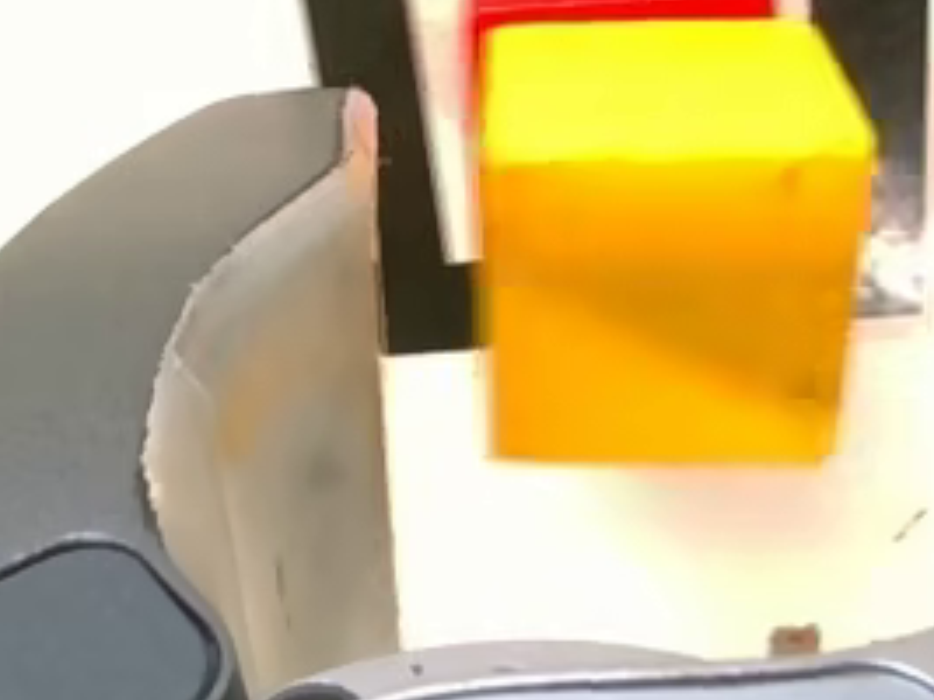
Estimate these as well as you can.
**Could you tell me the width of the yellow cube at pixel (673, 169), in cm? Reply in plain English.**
From the image, the width of the yellow cube at pixel (673, 169) is estimated at 4.0 centimeters.

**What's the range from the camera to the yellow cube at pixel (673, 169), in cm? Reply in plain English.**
The camera sees the yellow cube at pixel (673, 169) at a depth of 14.4 centimeters.

